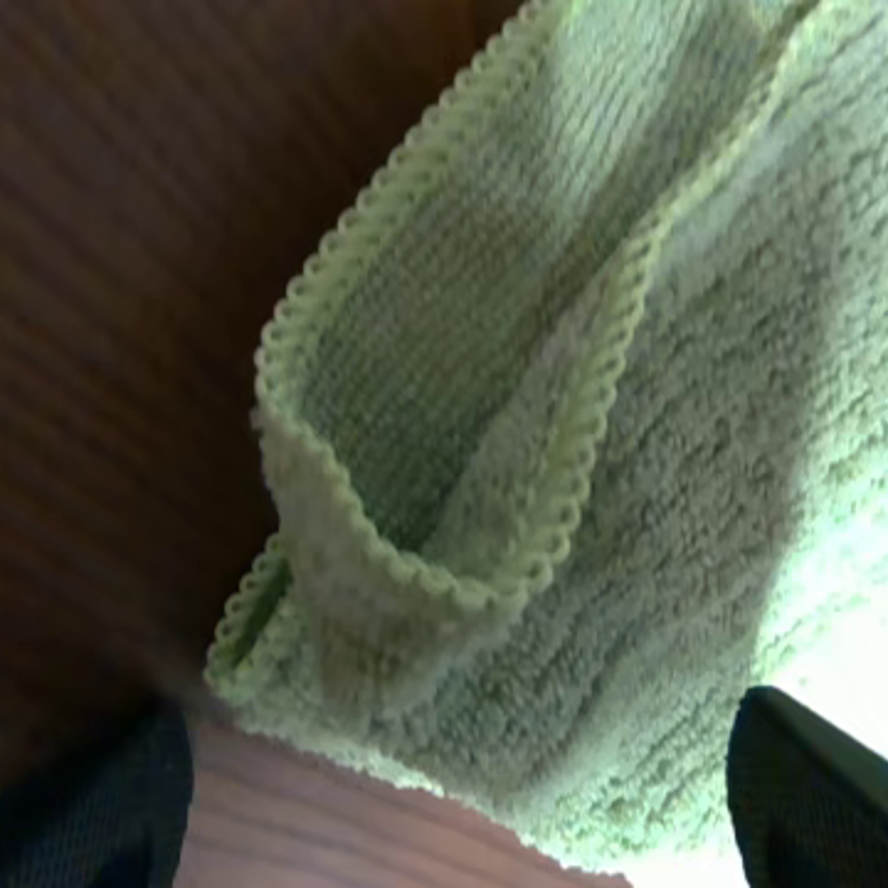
Prompt: In the wrist camera image, what side-to-side and up-down translation aligns the tool tip with the cloth near (679, 452), in m?
Response: right by 0.027, up by 0.032

Prompt: From the tips of the fingers, how far forward along the approach axis is the cloth near (679, 452), in m?
Response: 0.010

